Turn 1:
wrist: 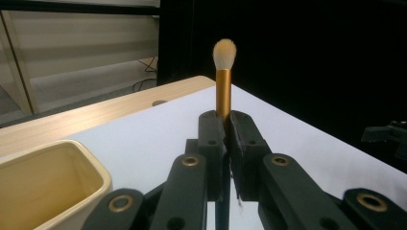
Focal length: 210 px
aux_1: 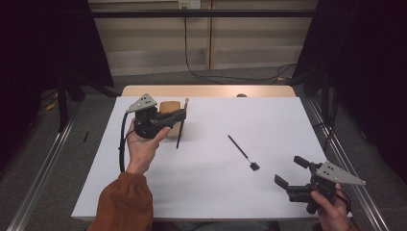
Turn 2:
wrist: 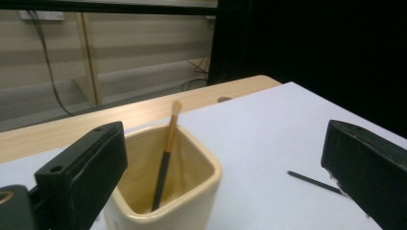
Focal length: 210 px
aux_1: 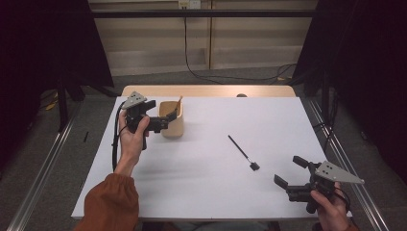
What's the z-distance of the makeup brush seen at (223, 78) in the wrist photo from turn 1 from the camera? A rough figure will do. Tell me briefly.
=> 8 cm, roughly.
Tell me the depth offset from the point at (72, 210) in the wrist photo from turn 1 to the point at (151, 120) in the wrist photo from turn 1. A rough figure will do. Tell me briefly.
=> Around 28 cm deeper.
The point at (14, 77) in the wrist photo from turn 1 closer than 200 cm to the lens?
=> Yes.
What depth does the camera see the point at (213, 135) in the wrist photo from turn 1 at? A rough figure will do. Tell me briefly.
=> 8 cm from the camera.
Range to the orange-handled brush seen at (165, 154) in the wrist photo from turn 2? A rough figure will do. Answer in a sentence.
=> It's 19 cm away.
